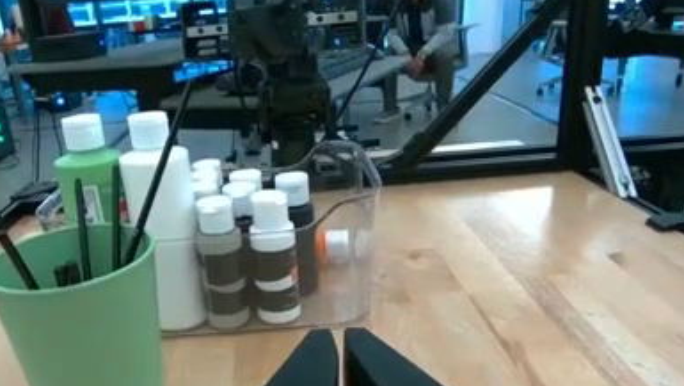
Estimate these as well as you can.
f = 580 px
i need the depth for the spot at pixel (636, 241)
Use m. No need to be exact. 0.57 metres.
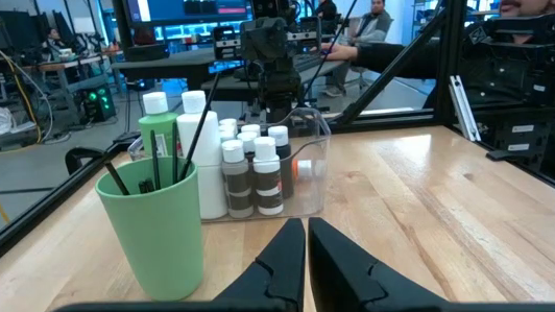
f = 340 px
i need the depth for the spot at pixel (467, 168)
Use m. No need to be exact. 0.54 metres.
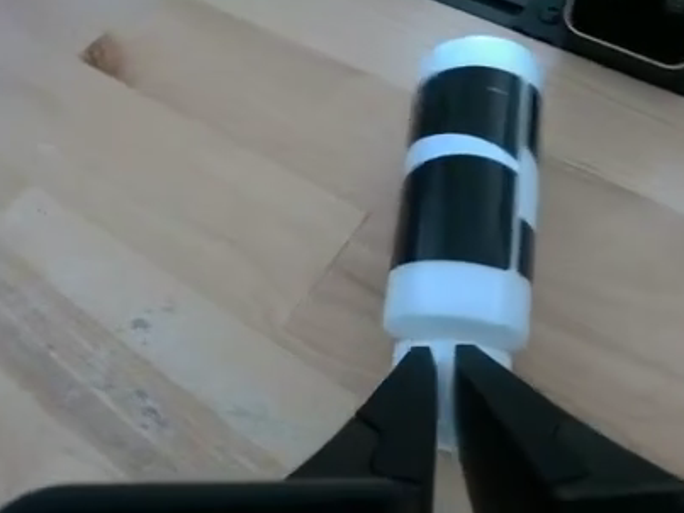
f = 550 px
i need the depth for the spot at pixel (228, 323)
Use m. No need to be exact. 0.15 metres.
